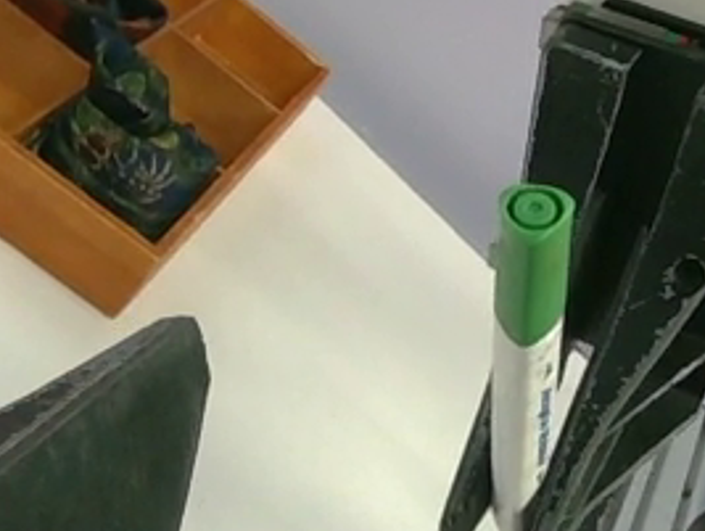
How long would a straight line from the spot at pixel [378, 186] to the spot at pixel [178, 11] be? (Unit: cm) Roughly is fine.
18 centimeters.
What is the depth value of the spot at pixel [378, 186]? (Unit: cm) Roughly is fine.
75 centimeters.
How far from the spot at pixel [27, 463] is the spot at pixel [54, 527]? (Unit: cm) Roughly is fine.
1 centimeter.
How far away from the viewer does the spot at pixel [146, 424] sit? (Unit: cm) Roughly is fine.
13 centimeters.
